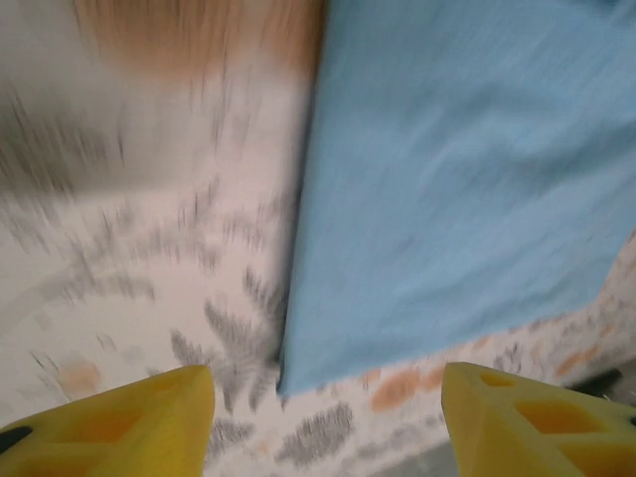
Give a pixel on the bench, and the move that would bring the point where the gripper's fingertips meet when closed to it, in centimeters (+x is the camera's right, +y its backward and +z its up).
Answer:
(148, 248), offset (-5.9, -3.3, 3.1)

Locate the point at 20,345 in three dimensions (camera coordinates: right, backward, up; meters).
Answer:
(-0.098, -0.125, -0.035)

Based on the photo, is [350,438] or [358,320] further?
[350,438]

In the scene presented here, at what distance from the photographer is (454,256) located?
0.201 meters

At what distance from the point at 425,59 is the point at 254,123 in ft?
0.205

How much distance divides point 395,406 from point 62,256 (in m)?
0.237

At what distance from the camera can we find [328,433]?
0.253m

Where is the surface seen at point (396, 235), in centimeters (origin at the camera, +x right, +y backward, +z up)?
(3.3, -17.2, 0.2)

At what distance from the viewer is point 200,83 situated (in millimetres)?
107

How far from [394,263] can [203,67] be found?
4.62 inches

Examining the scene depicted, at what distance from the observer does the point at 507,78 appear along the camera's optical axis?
14.9 centimetres

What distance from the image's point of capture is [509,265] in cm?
22.8

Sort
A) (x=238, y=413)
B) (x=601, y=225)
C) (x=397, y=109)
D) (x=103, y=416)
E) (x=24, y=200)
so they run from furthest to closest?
(x=601, y=225) > (x=238, y=413) > (x=397, y=109) > (x=24, y=200) > (x=103, y=416)

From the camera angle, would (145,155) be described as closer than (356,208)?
Yes

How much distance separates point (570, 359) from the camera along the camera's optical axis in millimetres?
406

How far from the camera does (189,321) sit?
151 millimetres

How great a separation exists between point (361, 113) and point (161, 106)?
6.3 cm

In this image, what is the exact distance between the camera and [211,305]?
15.1cm
